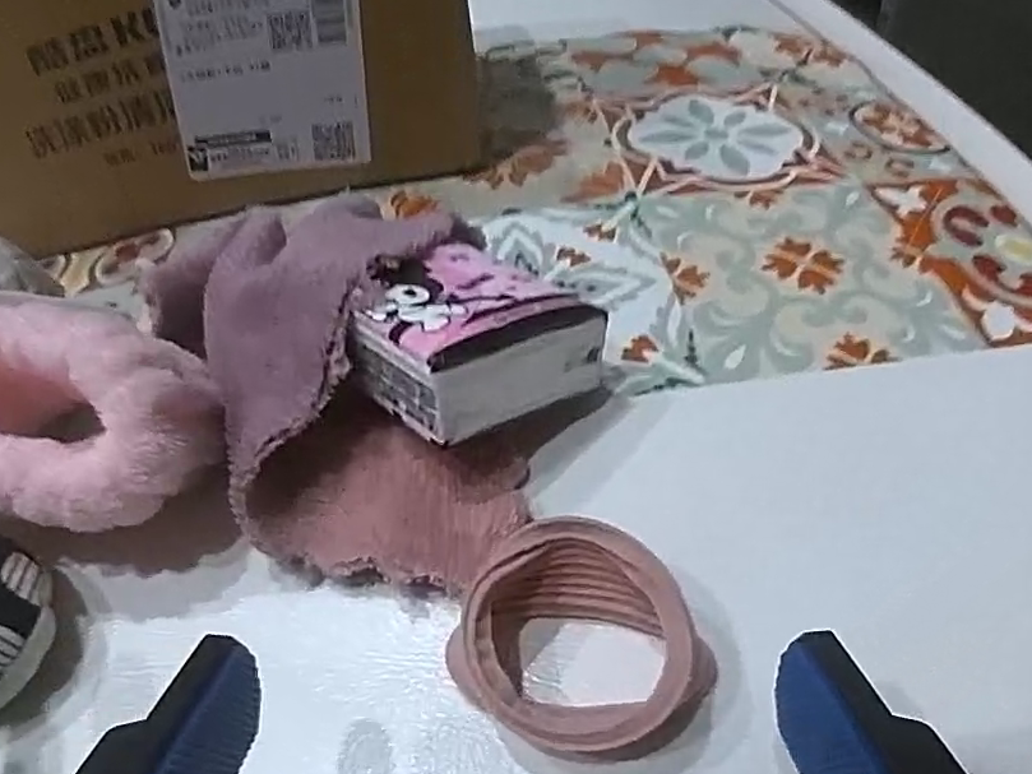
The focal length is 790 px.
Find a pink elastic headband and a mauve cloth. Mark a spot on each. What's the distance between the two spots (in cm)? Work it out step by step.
Pink elastic headband: pixel (564, 564), depth ≈ 15.6 cm
Mauve cloth: pixel (337, 490), depth ≈ 18.0 cm
Gap across the image ≈ 5.3 cm
Depth gap = 18.0 - 15.6 = 2.4 cm
Straight-line distance = sqrt(gap across the image^2 + depth gap^2) = sqrt(5.3^2 + 2.4^2) = 5.8 cm
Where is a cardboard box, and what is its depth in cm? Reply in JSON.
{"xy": [18, 28], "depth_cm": 21.8}
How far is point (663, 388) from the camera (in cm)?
20.7
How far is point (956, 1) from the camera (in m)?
0.39
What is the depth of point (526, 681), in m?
0.15
